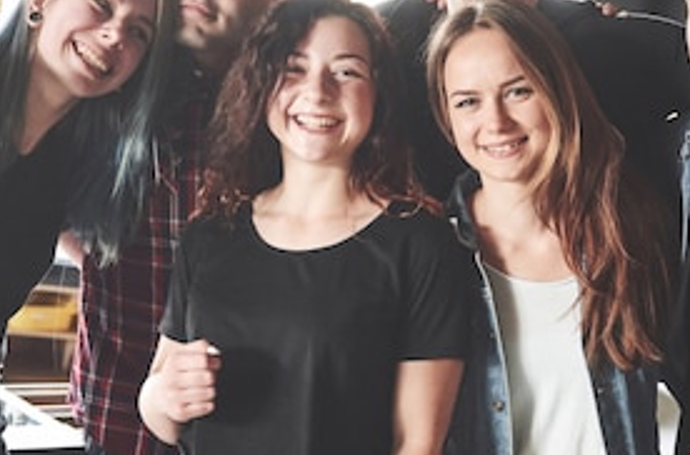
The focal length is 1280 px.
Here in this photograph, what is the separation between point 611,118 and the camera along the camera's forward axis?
236cm

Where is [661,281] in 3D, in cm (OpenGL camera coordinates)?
(48, -8, -195)

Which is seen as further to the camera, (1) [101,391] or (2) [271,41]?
(1) [101,391]

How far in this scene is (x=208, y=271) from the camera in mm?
1886

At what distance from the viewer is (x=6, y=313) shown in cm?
188

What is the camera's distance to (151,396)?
1881mm

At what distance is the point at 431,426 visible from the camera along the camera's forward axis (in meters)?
1.81

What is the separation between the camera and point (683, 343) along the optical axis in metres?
1.97

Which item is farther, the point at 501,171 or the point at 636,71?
the point at 636,71

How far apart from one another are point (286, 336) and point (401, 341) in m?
0.16

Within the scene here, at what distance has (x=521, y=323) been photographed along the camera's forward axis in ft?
6.29

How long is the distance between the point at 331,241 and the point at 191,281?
22cm

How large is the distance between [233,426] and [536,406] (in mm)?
450

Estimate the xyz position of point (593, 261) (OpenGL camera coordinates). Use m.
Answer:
(0.37, -0.05, -1.90)

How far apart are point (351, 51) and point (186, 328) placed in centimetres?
48

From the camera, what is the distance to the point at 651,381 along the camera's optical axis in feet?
6.29

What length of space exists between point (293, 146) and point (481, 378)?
0.44 m

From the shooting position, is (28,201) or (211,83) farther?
(211,83)

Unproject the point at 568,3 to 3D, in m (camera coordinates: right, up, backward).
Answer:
(0.44, 0.44, -2.55)

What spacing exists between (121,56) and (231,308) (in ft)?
1.38

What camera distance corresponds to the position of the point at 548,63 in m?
1.93
